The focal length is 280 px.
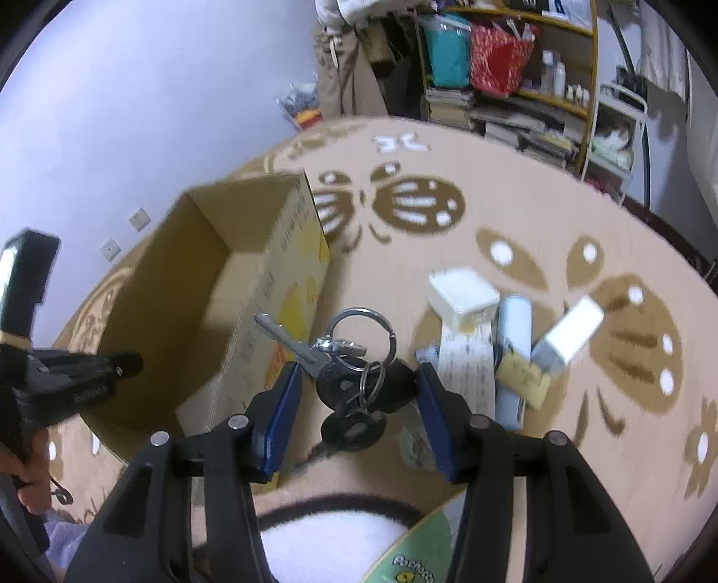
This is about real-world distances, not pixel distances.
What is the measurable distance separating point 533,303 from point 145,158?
1.330 metres

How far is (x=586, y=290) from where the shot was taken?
20.7 centimetres

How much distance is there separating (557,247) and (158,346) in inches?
16.58

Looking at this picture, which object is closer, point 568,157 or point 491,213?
point 491,213

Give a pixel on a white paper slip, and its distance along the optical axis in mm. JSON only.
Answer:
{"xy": [467, 363], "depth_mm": 177}

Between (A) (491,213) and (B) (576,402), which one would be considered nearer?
(B) (576,402)

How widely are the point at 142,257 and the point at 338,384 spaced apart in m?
0.211

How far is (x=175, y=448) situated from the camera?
6.2cm

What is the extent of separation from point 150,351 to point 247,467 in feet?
0.700

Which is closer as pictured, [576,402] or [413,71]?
[576,402]

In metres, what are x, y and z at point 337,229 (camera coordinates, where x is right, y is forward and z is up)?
(-0.023, 0.309, 0.078)

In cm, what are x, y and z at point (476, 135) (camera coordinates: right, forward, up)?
(48.3, 90.5, 65.9)

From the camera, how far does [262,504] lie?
0.554 ft

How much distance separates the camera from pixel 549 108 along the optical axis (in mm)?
625

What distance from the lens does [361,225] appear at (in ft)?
1.004

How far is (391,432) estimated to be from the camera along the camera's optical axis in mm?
189

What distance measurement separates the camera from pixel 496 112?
789 mm

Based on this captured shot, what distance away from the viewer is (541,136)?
2.339 ft
